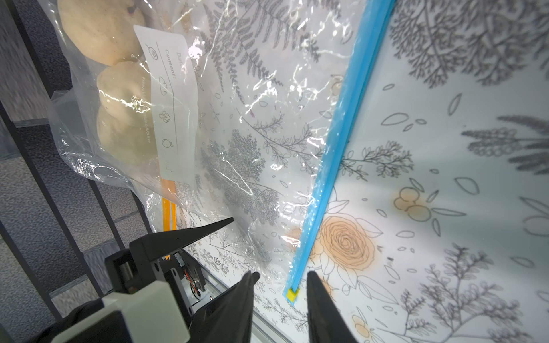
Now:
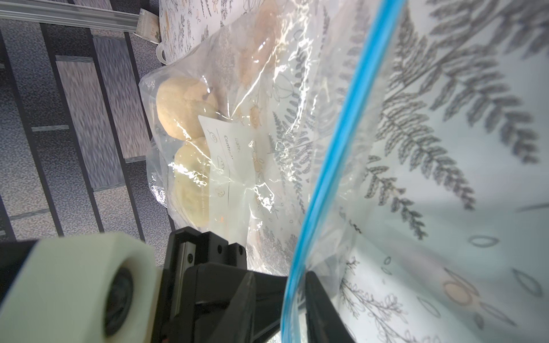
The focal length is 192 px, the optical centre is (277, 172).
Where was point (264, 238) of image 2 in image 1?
[209, 155]
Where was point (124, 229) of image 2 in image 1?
[29, 211]
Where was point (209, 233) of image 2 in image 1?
moved
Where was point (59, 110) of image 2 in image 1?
out of view
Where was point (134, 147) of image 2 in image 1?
[26, 107]
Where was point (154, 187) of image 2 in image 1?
[68, 154]
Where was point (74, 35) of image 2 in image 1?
out of view
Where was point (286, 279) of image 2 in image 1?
moved
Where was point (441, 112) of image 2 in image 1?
out of view
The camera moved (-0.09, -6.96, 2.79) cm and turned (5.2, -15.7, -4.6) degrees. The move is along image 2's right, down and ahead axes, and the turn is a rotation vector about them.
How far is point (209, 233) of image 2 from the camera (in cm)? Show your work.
Match in image 1: it moved, so can't triangulate
Estimated depth ≈ 13.9 cm
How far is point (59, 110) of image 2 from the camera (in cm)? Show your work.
Match in image 1: out of view, so can't triangulate
Estimated depth ≈ 53.8 cm
